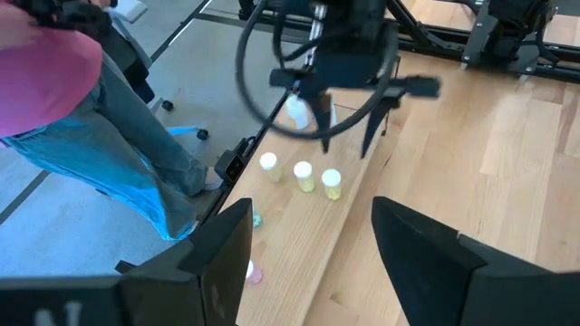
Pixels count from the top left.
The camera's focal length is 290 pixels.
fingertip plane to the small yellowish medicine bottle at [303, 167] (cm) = 30.7
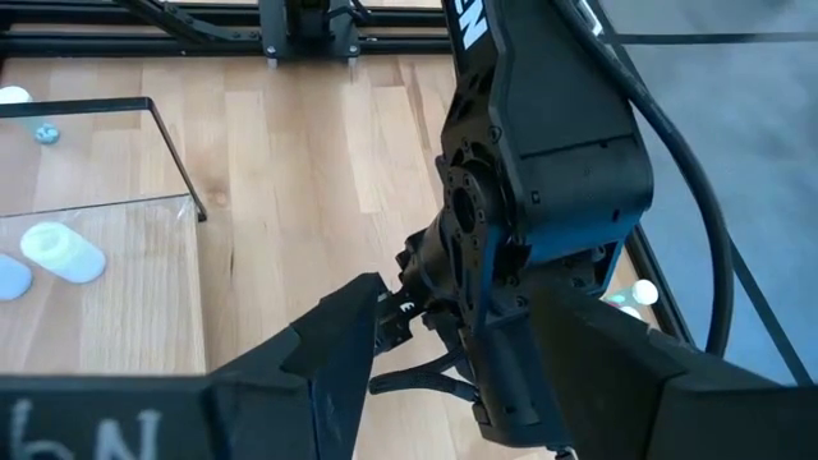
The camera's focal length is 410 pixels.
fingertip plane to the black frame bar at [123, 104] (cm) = 19.9
